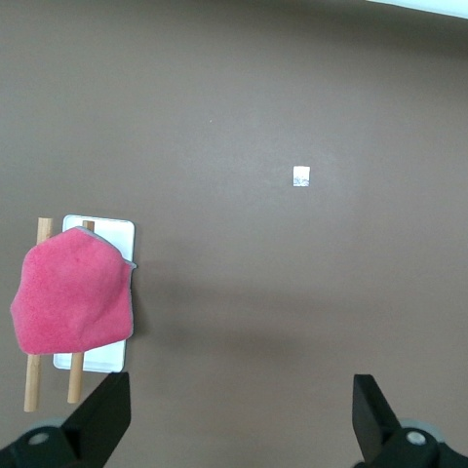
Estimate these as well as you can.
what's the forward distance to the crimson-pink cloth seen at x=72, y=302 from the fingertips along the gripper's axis 11.5 inches
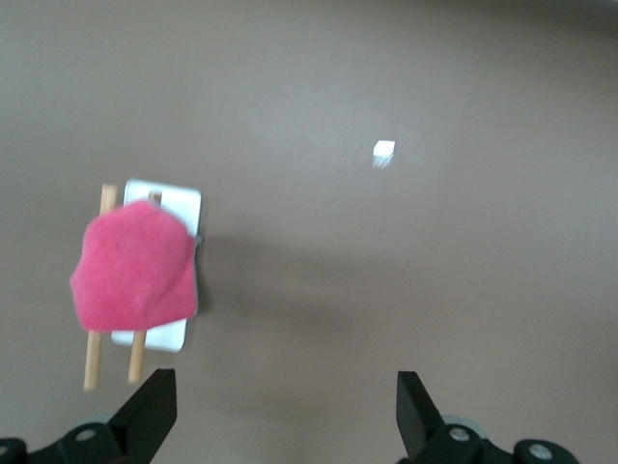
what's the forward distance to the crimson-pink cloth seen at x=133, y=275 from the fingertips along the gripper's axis 10.0 inches
